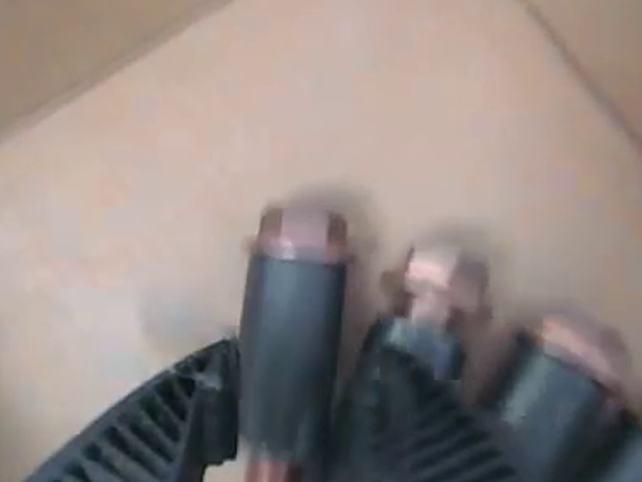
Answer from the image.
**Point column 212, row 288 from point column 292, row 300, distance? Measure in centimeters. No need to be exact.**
Estimated: 2cm.

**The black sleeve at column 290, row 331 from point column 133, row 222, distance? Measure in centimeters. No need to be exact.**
Estimated: 4cm.

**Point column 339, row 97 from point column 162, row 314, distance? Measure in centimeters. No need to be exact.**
Estimated: 6cm.

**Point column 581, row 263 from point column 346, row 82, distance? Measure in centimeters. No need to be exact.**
Estimated: 6cm.

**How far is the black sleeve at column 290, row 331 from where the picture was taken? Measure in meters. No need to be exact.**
About 0.14m.

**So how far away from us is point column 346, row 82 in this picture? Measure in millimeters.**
161mm.

